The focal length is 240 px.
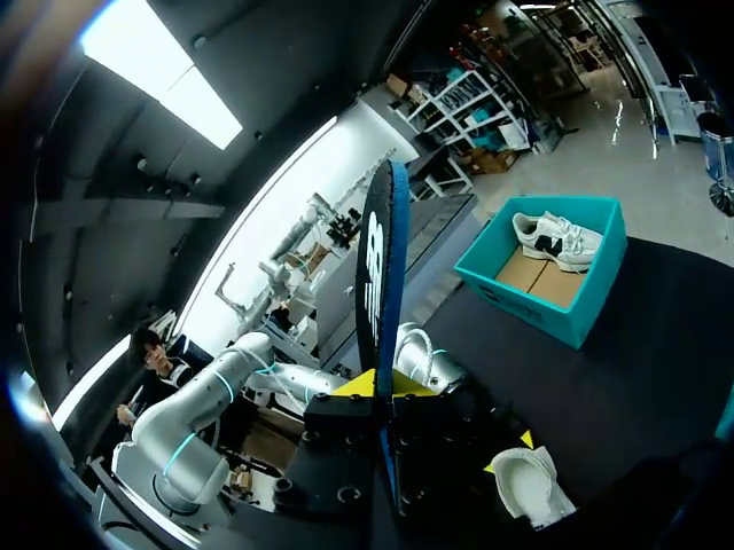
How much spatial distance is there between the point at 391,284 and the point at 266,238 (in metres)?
4.651

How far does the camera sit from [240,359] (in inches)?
19.30

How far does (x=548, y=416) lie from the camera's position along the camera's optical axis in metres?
0.316

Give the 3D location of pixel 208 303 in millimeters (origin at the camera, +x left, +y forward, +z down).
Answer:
(3713, 4042, 446)

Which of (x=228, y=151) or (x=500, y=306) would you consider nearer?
(x=500, y=306)

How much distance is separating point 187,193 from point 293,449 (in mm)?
3454

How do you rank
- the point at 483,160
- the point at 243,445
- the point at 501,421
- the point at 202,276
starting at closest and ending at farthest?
the point at 501,421 < the point at 243,445 < the point at 483,160 < the point at 202,276

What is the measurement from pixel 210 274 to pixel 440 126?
535.5cm

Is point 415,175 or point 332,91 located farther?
point 332,91

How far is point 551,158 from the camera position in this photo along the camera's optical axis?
2.105 m

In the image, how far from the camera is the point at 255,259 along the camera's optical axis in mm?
4104

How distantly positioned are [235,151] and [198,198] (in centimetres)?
106.3

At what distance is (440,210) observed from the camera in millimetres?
1430

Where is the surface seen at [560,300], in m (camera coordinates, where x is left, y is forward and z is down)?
(-0.405, 0.451, 0.044)

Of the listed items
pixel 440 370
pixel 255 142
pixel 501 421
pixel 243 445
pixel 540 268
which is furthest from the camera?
pixel 255 142

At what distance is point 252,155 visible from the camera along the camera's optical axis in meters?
3.633

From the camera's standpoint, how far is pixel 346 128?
3.974 metres

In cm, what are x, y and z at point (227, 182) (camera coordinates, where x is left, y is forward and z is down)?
(306.0, 365.3, -192.2)

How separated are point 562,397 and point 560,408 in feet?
0.075

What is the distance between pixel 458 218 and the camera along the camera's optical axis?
122.8 centimetres

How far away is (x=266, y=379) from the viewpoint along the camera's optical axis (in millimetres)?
542

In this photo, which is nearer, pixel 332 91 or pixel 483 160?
pixel 483 160

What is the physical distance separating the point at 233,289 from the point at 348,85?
4.697 meters
